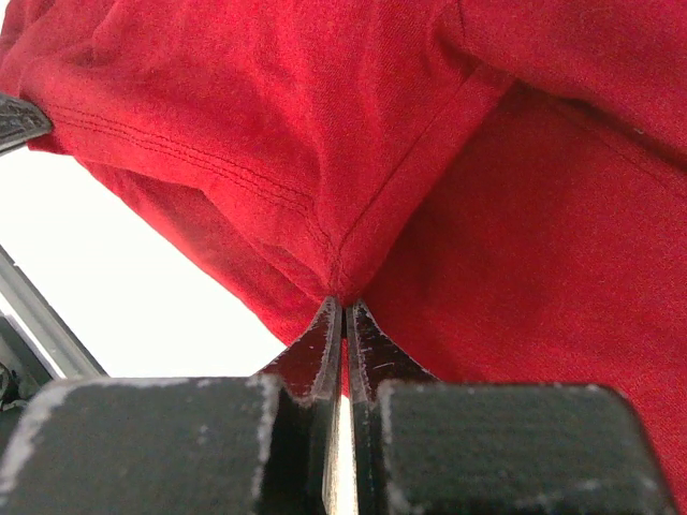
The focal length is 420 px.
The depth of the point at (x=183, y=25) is 19 cm.
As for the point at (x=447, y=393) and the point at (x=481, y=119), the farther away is the point at (x=481, y=119).
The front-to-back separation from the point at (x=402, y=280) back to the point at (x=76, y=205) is 11 cm.
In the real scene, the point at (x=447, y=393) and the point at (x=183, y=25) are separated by 21 cm, point to point.
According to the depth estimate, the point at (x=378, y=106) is 14 cm from the camera.
